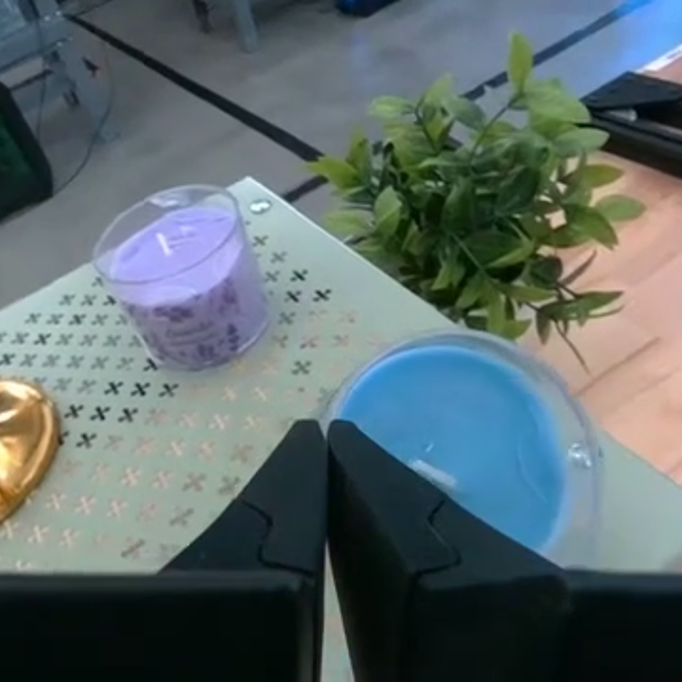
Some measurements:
Question: Find the distance between the lilac candle at (175, 262) and the camera.
Answer: about 20.2 cm

Question: For this image, determine the depth of the blue disc at (444, 404).
Answer: about 13.0 cm

Question: Judging by the image, how wide do you think the lilac candle at (175, 262) is?
Answer: about 4.5 cm

Question: How long do you think the lilac candle at (175, 262) is?
Answer: about 6.7 cm

Question: Straight-line distance, the blue disc at (444, 404) to the lilac candle at (175, 262)?
Answer: about 10.6 cm

